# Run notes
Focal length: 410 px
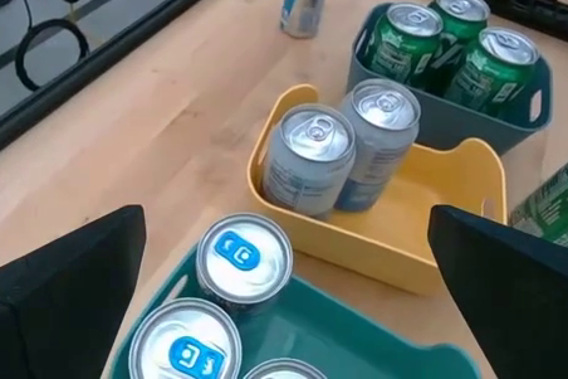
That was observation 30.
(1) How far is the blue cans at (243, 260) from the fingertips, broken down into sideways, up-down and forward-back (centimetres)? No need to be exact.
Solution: About 2 cm to the left, 7 cm down and 9 cm forward.
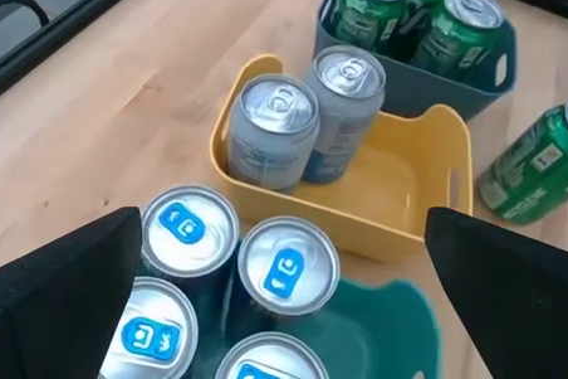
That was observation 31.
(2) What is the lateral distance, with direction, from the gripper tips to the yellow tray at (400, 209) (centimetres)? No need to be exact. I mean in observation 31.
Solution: Best guess: 13 cm to the right.
